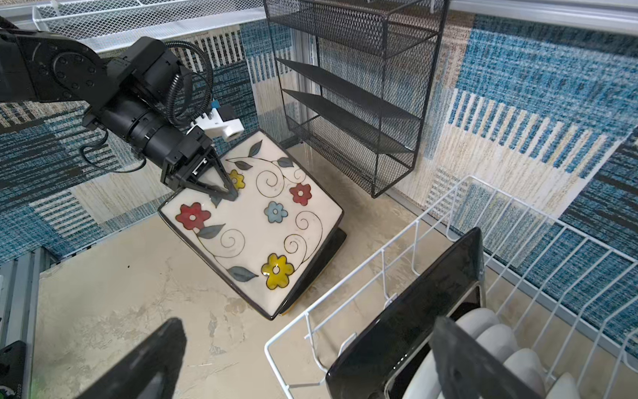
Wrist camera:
floral square plate (x, y) = (264, 233)
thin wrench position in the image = Not visible
z offset the black-backed square plate near (413, 331) from pixel (499, 376) (centimeters) = 15.7
